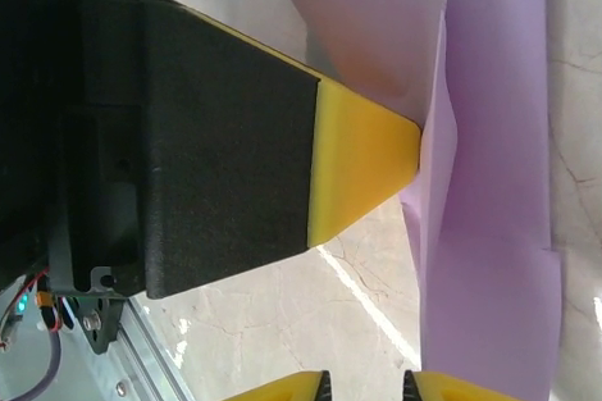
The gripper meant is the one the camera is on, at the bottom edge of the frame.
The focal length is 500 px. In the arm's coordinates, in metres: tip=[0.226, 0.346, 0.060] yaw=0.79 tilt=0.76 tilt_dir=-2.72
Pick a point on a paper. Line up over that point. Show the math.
Paper: pixel (493, 218)
Spot straight below the gripper: (491, 314)
Gap right in the picture ~ -0.001 m
Gap up in the picture ~ 0.024 m
Picture right, in the arm's axes = (cos(yaw), sin(yaw)) = (cos(0.79), sin(0.79)) = (0.704, 0.710)
Picture up, in the arm's axes = (-sin(yaw), cos(yaw)) = (-0.710, 0.704)
Move = gap right * picture right + gap up * picture up = -0.001 * (0.704, 0.710) + 0.024 * (-0.710, 0.704) = (-0.018, 0.016) m
Goal = tip + move = (0.226, 0.346) + (-0.018, 0.016) = (0.208, 0.362) m
Distance to move = sqrt((-0.018)**2 + 0.016**2) = 0.024 m
Lined up already (within 0.02 m)? 0.024 >= 0.02, so no
